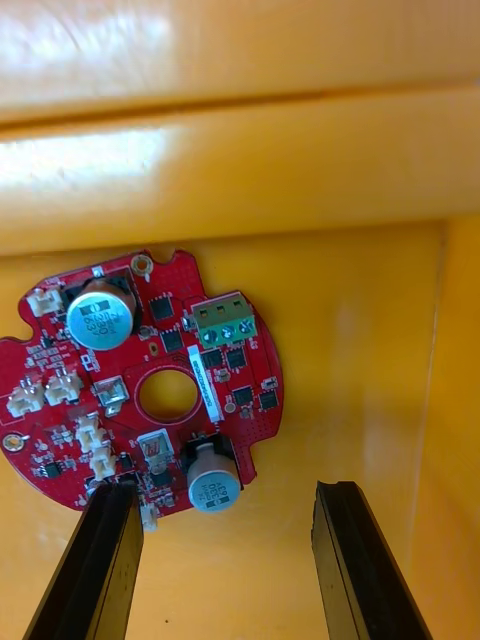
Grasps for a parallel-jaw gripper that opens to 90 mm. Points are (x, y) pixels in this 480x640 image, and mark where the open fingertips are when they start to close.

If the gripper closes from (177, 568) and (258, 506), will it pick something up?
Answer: No

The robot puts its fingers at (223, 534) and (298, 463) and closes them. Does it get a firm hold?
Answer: No

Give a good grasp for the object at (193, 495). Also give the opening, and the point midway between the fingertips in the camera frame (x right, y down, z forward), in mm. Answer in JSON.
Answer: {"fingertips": [[148, 471], [263, 459]], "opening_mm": 38, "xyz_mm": [-8, 51, 129]}

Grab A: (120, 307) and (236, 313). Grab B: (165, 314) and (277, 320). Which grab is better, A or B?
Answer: B

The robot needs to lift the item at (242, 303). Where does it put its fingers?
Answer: [[220, 263], [225, 365]]

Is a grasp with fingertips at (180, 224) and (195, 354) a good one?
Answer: No

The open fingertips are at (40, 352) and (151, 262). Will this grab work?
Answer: Yes

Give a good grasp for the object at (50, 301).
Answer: [[69, 237], [98, 369]]

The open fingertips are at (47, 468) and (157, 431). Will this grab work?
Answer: Yes

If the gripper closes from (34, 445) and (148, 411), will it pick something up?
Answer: No

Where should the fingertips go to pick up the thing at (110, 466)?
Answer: [[55, 457], [144, 436]]

